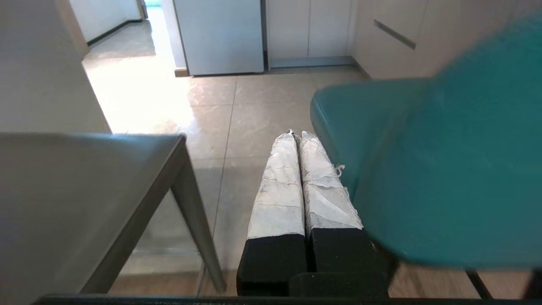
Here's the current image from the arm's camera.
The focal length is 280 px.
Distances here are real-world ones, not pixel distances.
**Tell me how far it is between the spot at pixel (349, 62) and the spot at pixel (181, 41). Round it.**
approx 140cm

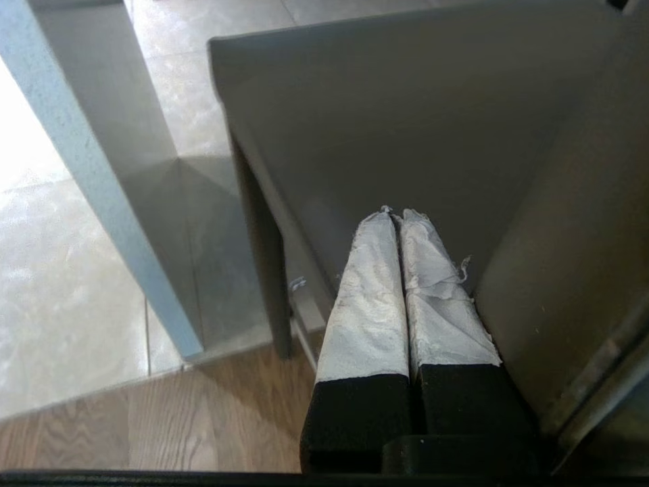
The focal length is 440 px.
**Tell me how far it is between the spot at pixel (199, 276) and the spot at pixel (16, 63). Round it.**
approx 60cm

